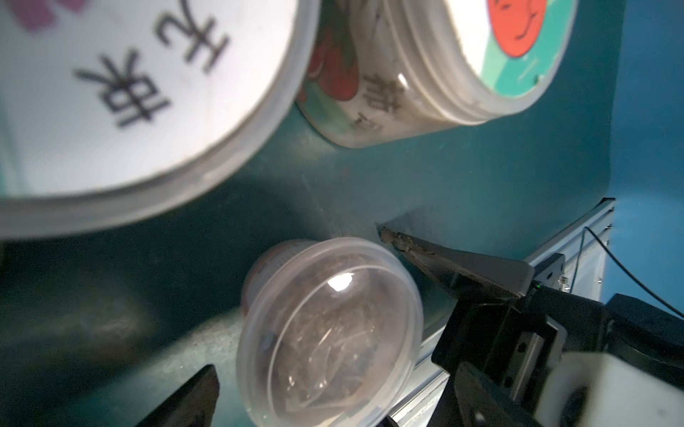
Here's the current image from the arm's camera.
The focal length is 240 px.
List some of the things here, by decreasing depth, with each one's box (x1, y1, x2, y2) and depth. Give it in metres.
1. clear lidded plastic container: [297, 0, 577, 148], 0.071 m
2. white printed plastic tub: [0, 0, 319, 238], 0.034 m

